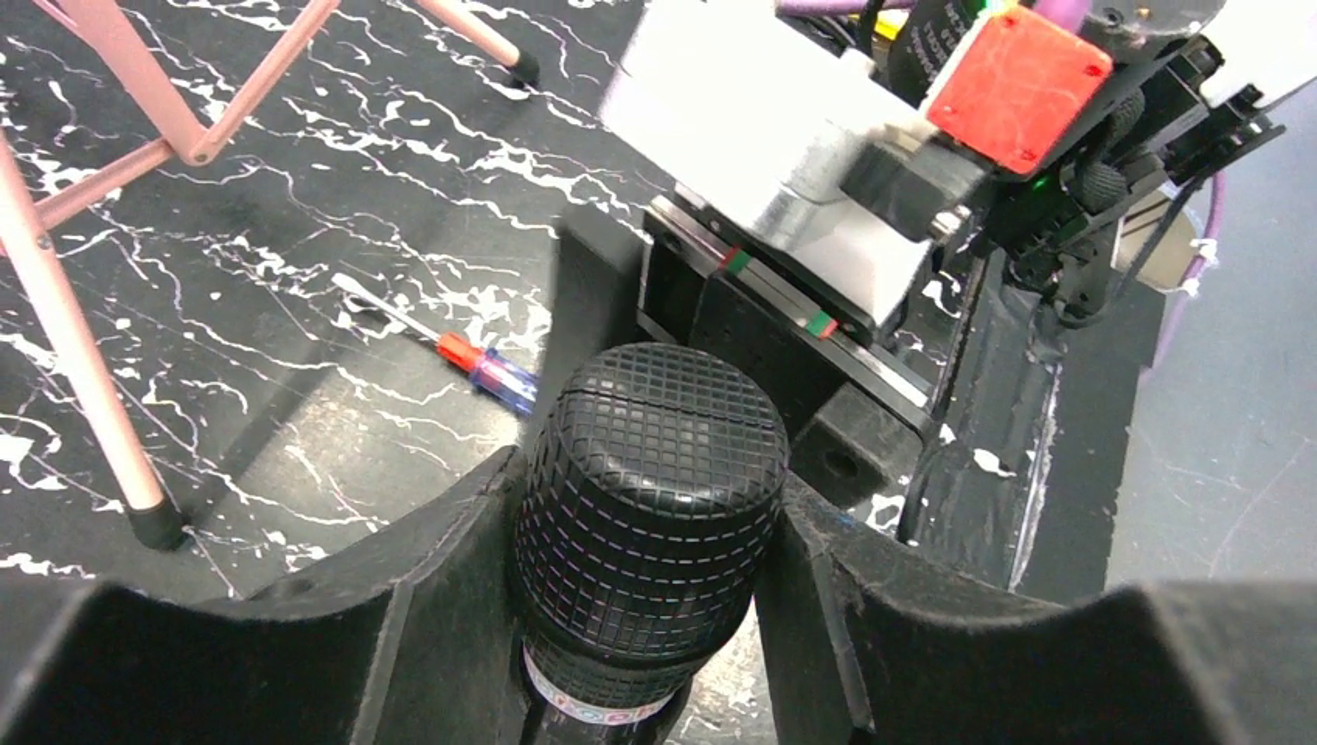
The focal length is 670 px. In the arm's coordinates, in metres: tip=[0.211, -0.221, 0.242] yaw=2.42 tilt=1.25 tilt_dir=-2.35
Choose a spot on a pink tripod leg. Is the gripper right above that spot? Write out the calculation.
Pink tripod leg: pixel (152, 512)
Going straight down, the gripper lands at: (635, 458)
Offset right in the image ≈ -0.203 m
Offset up in the image ≈ 0.017 m (measured parallel to the ground, though from here the point appears below the landing spot)
Image right, in the arm's axes = (cos(yaw), sin(yaw)) = (cos(2.42), sin(2.42)) = (-0.751, 0.661)
Image up, in the arm's axes = (-sin(yaw), cos(yaw)) = (-0.661, -0.751)
Move = offset right × image right + offset up × image up = -0.203 × (-0.751, 0.661) + 0.017 × (-0.661, -0.751) = (0.141, -0.147) m
Goal = tip + move = (0.211, -0.221) + (0.141, -0.147) = (0.352, -0.368) m
Length of the move = √(0.141² + (-0.147)²) = 0.204 m
Lined up (within 0.02 m)? 0.204 ≥ 0.02, so no
